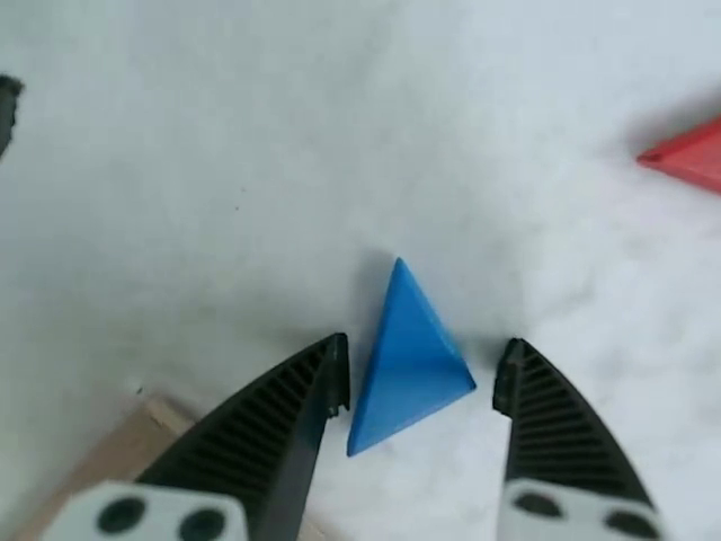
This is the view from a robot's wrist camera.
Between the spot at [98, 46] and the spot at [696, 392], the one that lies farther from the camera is the spot at [696, 392].
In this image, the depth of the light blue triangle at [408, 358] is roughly 11.5 cm.
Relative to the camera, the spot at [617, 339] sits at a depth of 12.1 cm.
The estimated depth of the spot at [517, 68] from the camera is 10.6 cm.
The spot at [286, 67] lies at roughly 10.6 cm from the camera.
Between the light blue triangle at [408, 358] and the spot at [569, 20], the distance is 7.9 cm.
